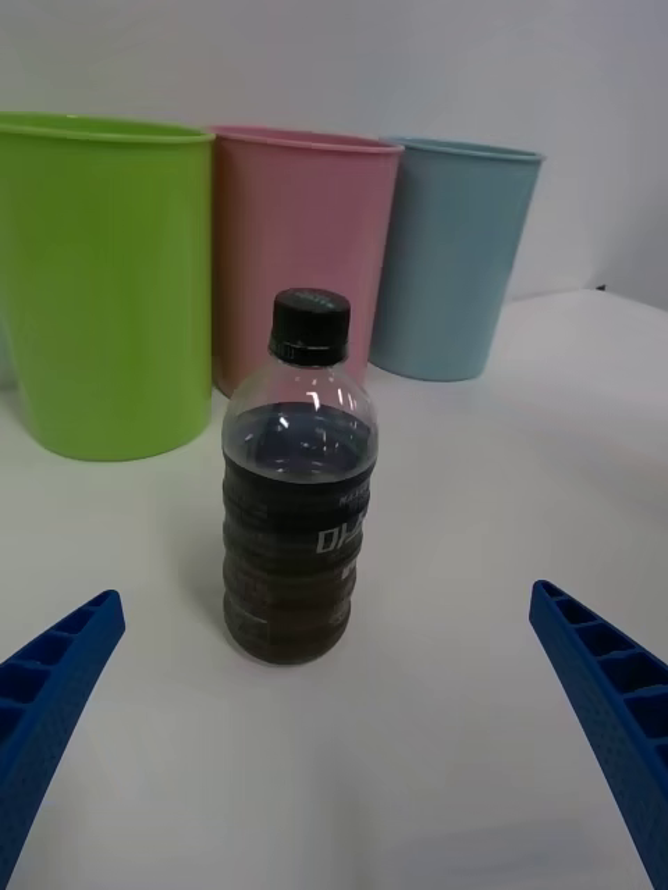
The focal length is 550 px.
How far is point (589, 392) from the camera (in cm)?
59.6
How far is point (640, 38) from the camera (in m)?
0.719
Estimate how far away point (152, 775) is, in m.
0.223
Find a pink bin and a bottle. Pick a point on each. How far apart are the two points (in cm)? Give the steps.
Pink bin: at (274, 212), depth ≈ 40.1 cm
Bottle: at (299, 452), depth ≈ 21.3 cm
Offset in the image plane ≈ 17.8 cm
Depth offset = 40.1 - 21.3 = 18.8 cm
Total distance = sqrt(offset in the image plane^2 + depth offset^2) = sqrt(17.8^2 + 18.8^2) = 25.9 cm
